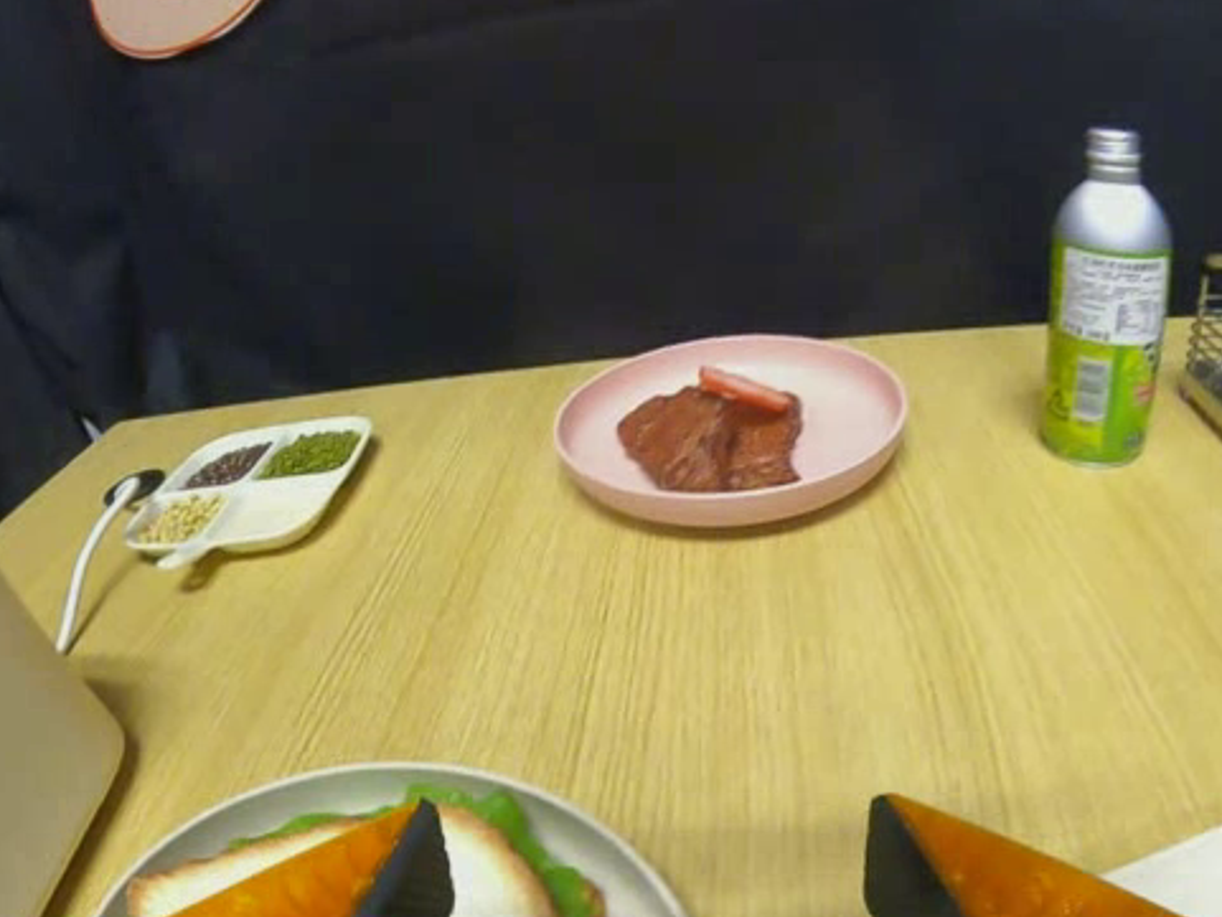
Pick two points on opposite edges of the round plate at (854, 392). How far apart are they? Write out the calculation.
Actual span: about 21.3 cm
Edges: (555, 431), (900, 431)
Span in the image = 900 - 555 = 345 px
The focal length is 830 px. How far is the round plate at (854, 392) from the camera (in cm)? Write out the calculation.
Distance = focal length * actual span / span in the image = 830 * 21.3 / 345 = 51.2 cm
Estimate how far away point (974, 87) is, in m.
0.577
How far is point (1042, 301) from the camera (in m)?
0.680
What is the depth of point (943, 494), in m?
0.436
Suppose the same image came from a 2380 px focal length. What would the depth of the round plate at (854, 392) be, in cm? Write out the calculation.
Distance = focal length * actual span / span in the image = 2380 * 21.3 / 345 = 146.9 cm
